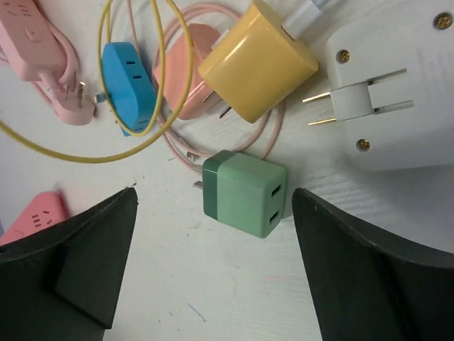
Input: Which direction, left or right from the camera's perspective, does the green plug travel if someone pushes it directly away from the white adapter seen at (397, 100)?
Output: left
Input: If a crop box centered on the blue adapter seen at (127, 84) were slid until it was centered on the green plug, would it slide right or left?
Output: right
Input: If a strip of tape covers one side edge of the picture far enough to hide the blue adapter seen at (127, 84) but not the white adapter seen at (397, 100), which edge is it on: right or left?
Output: left
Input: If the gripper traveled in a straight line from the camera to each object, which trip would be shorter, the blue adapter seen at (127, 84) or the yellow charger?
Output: the yellow charger
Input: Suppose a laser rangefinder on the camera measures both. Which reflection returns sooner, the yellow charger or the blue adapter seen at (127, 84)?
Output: the yellow charger
